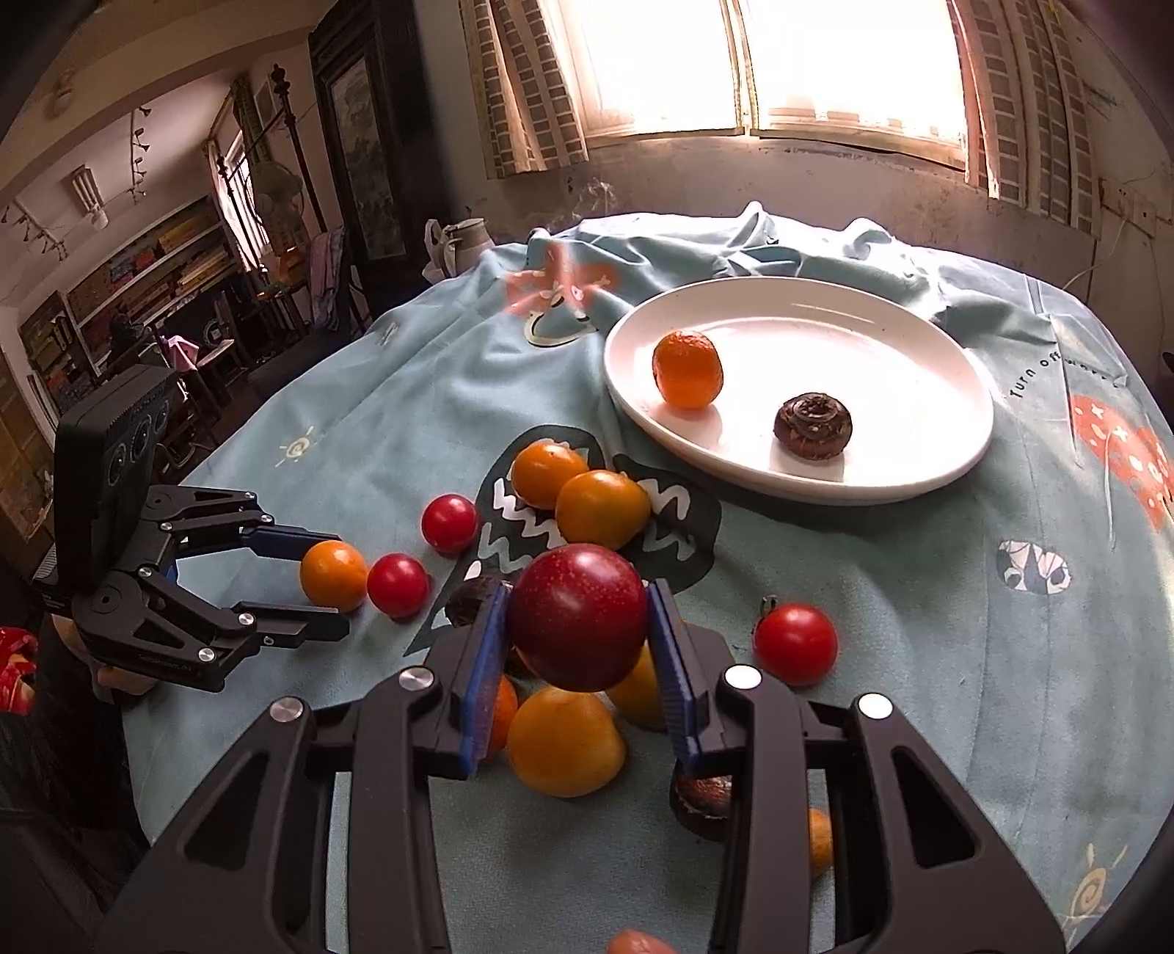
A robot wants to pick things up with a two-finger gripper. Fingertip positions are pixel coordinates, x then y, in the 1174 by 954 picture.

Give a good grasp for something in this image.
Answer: [[409, 531], [503, 527]]

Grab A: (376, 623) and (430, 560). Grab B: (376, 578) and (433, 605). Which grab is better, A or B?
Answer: A

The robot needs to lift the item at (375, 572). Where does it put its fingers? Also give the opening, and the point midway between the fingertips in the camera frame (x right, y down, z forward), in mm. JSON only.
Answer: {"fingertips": [[365, 627], [442, 556]], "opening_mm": 52, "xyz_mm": [-85, 54, 201]}

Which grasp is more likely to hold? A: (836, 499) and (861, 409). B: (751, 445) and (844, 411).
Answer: B

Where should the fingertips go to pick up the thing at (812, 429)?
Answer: [[754, 426], [868, 451]]

